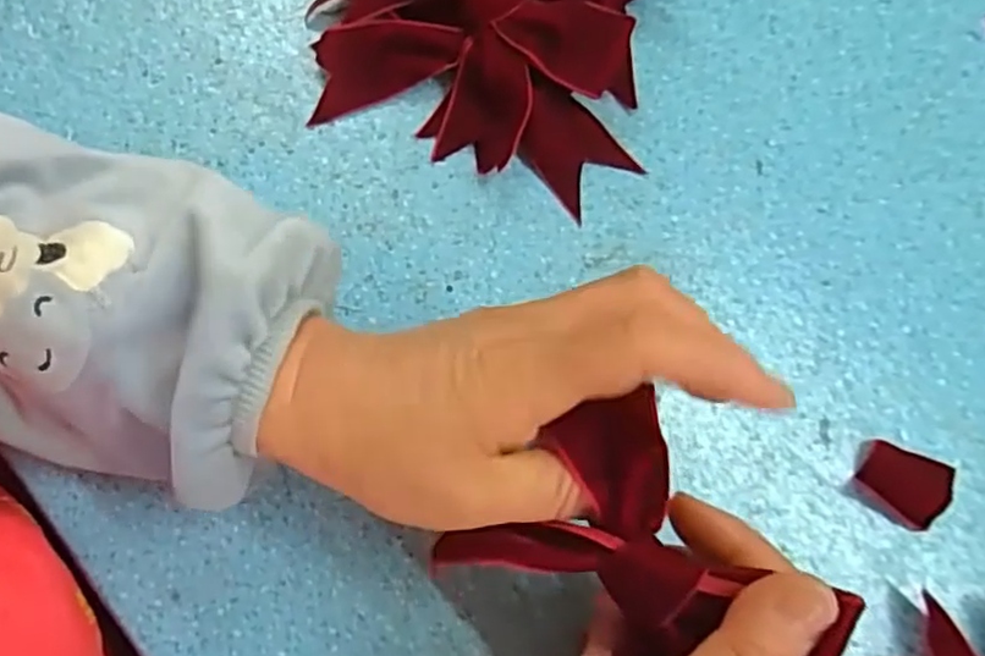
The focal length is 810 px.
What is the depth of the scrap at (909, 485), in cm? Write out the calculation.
Endpoints: (855, 467), (950, 504)
Real size ≈ 4.0 cm
Size in the image = √((950 − 855)² + (504 − 467)²) = 102 px
Depth = focal length × real size ÷ size in the image = 810 × 4.0 ÷ 102 = 31.8 cm
